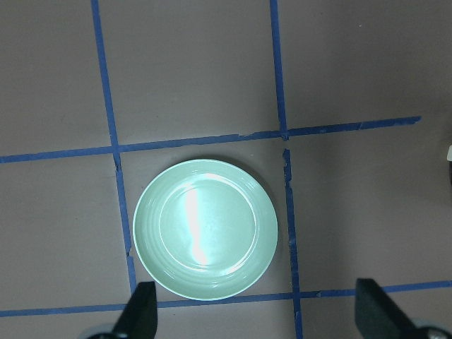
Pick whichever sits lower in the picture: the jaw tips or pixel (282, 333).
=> pixel (282, 333)
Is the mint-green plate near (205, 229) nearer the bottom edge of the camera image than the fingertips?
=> no
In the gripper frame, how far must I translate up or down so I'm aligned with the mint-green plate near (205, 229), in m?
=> down: 0.064
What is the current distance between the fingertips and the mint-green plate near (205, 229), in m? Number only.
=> 0.326
